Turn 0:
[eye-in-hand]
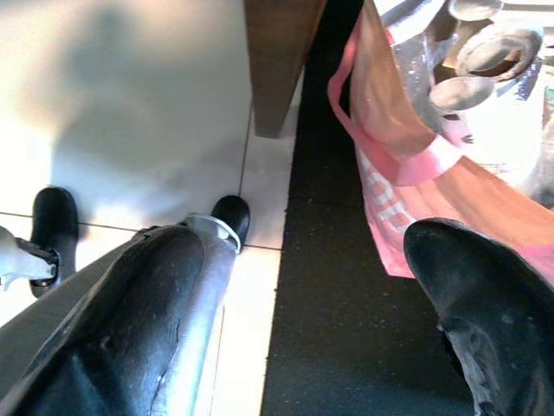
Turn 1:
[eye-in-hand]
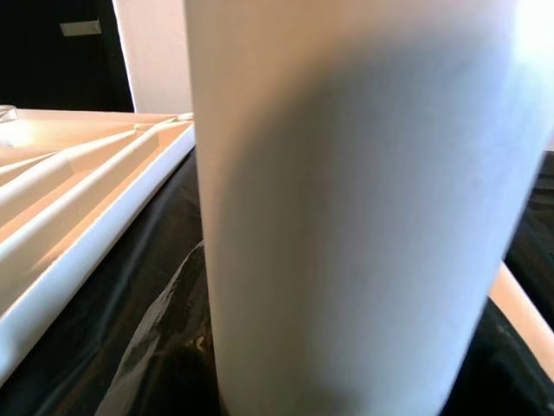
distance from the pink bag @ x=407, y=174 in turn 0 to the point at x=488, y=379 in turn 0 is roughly 22.1 cm
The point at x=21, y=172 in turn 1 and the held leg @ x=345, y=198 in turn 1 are 53.0 cm apart.
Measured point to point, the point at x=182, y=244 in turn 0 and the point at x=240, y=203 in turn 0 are 52.3 cm apart.
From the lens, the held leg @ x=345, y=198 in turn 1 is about 4.8 cm away.
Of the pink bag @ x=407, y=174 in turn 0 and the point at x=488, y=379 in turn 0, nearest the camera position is the point at x=488, y=379 in turn 0.
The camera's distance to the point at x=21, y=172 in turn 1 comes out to 45.0 cm.
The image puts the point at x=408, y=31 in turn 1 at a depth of 4.1 cm.
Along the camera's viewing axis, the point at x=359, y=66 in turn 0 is 31.7 cm out.
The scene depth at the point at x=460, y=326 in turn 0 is 7.7 cm.
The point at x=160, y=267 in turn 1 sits 30.1 cm from the camera.
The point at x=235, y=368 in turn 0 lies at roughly 61.7 cm from the camera.
